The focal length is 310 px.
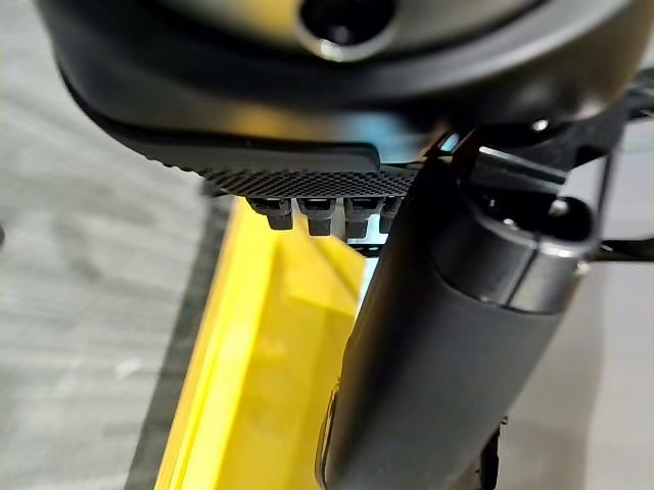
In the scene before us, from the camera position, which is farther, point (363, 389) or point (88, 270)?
point (88, 270)

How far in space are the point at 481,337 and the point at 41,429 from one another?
79.7cm

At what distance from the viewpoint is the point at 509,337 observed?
0.211 ft

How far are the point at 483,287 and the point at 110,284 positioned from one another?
0.753 metres

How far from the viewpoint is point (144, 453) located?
69.9cm

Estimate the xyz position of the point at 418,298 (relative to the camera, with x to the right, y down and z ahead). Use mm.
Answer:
(17, 9, 68)

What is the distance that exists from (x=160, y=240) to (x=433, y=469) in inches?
30.13

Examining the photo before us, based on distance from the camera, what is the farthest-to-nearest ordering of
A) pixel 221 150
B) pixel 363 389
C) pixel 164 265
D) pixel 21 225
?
pixel 164 265 → pixel 21 225 → pixel 363 389 → pixel 221 150

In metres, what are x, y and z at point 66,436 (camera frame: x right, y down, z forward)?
(-0.515, 0.335, 0.579)

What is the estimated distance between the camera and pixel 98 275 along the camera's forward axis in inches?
24.03

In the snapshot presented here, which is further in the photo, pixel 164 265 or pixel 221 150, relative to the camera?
pixel 164 265

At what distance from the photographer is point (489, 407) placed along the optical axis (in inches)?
2.81

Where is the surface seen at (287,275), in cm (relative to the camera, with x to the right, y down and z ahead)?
(-11.8, 3.8, 67.9)

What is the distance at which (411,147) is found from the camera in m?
0.061

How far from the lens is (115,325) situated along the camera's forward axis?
0.639 meters

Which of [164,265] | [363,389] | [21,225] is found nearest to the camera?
[363,389]

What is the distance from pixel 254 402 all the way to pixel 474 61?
691 mm

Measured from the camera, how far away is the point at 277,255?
65.0cm

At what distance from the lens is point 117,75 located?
0.164 feet

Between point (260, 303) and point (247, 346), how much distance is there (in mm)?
84

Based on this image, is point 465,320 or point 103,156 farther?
point 103,156

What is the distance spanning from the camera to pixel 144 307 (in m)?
0.684

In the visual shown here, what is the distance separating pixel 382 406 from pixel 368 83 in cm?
7.2
